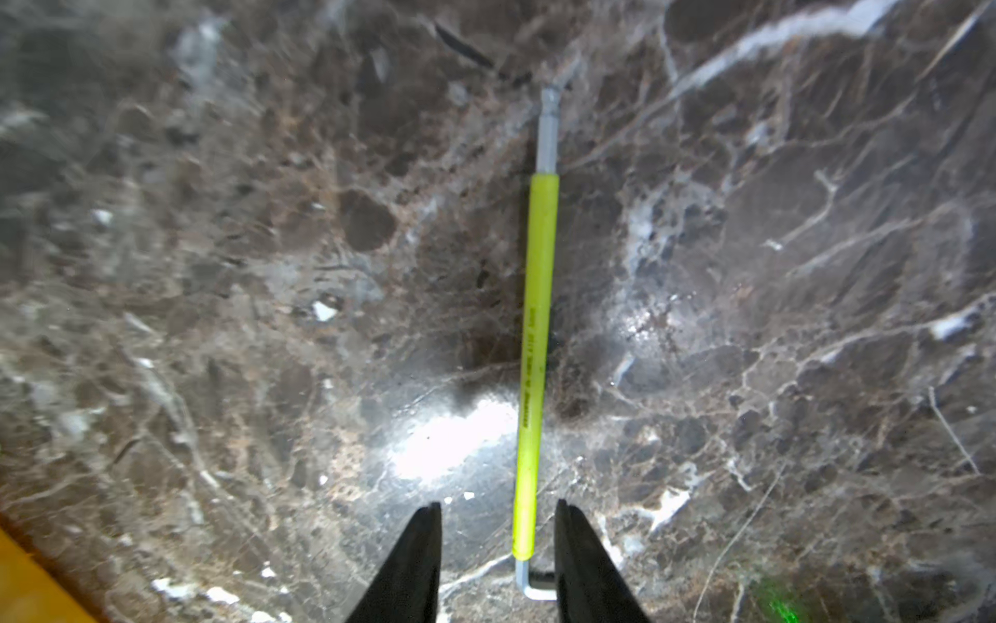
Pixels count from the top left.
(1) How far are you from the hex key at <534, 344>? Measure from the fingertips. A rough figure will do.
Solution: Approx. 45mm.
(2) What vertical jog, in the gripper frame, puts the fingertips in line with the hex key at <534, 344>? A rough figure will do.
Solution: Up 35mm.
